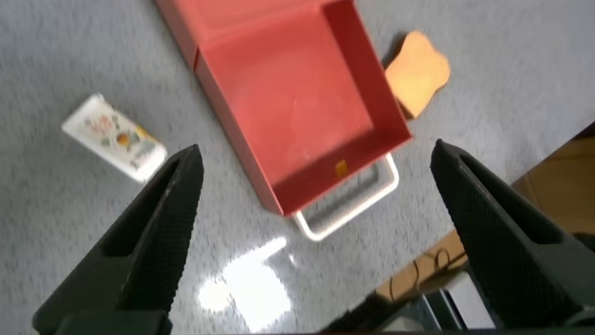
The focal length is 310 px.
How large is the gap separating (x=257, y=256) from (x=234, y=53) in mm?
235

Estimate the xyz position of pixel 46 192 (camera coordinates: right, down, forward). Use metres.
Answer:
(-0.235, 0.023, 0.283)

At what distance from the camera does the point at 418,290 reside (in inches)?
20.47

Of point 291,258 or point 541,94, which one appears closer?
point 291,258

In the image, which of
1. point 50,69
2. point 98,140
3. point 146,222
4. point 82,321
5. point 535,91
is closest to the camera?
point 82,321

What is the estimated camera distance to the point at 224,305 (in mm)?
336

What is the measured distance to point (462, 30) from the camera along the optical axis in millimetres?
523

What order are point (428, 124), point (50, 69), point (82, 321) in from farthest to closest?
point (428, 124), point (50, 69), point (82, 321)

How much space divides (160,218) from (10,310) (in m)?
0.305

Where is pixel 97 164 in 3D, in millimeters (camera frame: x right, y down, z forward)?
(-197, -3, 301)

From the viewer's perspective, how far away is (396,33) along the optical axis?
0.465 metres

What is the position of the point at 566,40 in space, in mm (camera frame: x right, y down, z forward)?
(563, -266, 645)

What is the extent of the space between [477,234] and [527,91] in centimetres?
64.0

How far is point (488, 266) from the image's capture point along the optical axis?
0.282ft

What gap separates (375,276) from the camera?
41.5 cm

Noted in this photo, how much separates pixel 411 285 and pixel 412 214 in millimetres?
167

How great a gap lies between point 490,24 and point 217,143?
537 mm

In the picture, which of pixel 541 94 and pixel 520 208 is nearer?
pixel 520 208

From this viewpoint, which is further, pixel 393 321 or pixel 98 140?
pixel 393 321

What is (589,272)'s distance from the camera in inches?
2.57

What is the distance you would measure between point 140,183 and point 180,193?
0.829 feet

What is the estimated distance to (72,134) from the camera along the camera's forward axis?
0.261 meters

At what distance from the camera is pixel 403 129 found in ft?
1.266
